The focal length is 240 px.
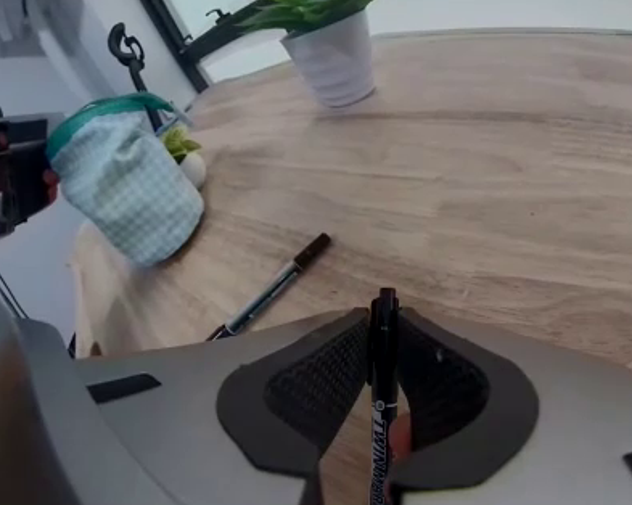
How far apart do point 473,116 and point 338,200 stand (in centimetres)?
14.3

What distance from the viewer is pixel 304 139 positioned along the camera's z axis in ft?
0.858

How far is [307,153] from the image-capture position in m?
0.243

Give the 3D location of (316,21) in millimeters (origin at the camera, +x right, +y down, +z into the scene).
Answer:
(-14, -212, 168)

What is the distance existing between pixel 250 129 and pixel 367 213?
0.933 feet

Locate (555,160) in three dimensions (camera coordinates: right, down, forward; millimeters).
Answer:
(163, -56, 107)

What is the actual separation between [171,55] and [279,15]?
149.0 cm

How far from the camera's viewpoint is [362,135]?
8.51 inches

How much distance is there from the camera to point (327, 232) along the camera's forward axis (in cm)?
18.0

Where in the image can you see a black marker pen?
(378, 426)

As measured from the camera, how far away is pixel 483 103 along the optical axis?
160 mm

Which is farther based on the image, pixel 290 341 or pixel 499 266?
pixel 499 266

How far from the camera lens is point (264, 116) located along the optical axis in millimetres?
358

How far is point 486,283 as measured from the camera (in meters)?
0.109

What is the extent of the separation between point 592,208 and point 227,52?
148.2cm

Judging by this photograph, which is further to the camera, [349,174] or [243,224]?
[243,224]

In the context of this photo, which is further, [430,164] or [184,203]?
[184,203]

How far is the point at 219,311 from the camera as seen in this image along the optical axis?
19.6 cm
